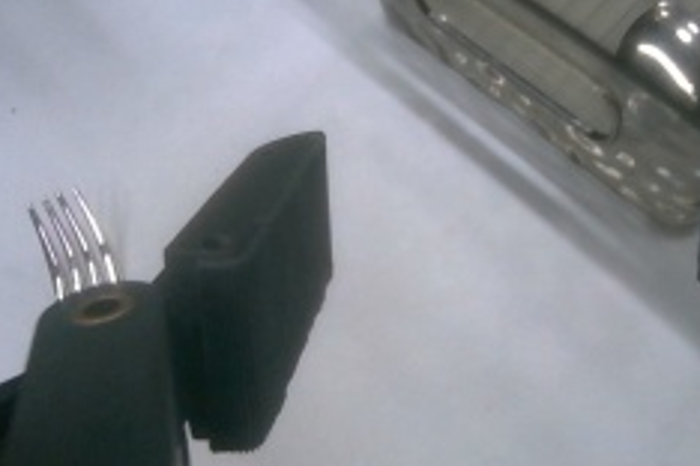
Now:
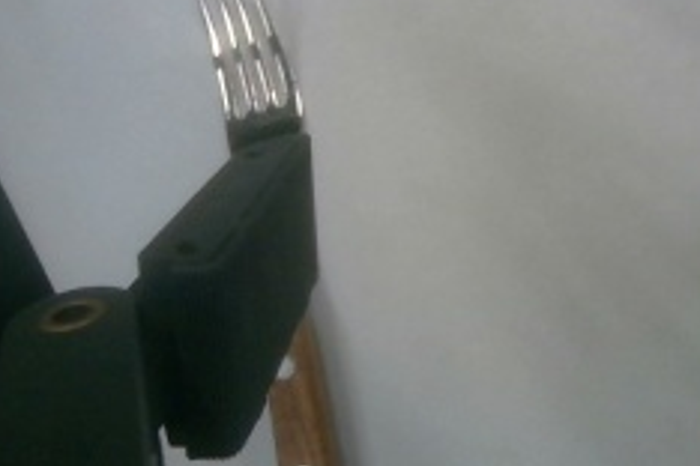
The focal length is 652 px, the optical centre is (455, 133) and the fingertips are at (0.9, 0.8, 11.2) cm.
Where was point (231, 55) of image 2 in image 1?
[67, 262]
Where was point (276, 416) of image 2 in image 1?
out of view
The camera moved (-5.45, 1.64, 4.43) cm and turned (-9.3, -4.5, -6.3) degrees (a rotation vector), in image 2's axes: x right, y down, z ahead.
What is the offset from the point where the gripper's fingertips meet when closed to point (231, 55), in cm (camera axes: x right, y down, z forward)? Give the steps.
In image 1: (67, 262)
Lens distortion: small
Without the rotation = (67, 262) rotated by (9.3, 4.5, 6.3) degrees = (132, 114)
Parallax in x = 132 - 231 = -99 px
Pixels from centre = 132 - 455 = -323 px
Depth = (focal length · move right - pixels from centre · move ahead) / parallax = (652 · (-5.45) - (-323) · 4.43) / (-99) = (-3553.4 - (-1430.89)) / (-99) = -2122.51 / (-99) = 21.4 cm
Right of the camera = (x - centre x) · depth / focal length = (231 - 455) · 21.4 / 652 = -7.4 cm
Down from the camera = (y - centre y) · depth / focal length = (55 - 133) · 21.4 / 652 = -2.6 cm
From the fingertips = (right, down, depth) - fingertips = (-7.4, -2.6, 21.4) - (0.9, 0.8, 11.2) = (-8.3, -3.4, 10.2) cm
Would the fingertips close on that exact spot? no
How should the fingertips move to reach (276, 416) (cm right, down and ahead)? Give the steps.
In image 1: out of view, so can't triangulate
Estimated depth ≈ 16.1 cm
Right of the camera = (x - centre x) · depth / focal length = (276 - 455) · 16.1 / 652 = -4.4 cm
Down from the camera = (y - centre y) · depth / focal length = (416 - 133) · 16.1 / 652 = 7.0 cm
From the fingertips = (right, down, depth) - fingertips = (-4.4, 7.0, 16.1) - (0.9, 0.8, 11.2) = (-5.3, 6.2, 4.9) cm
Would the fingertips close on that exact spot? no
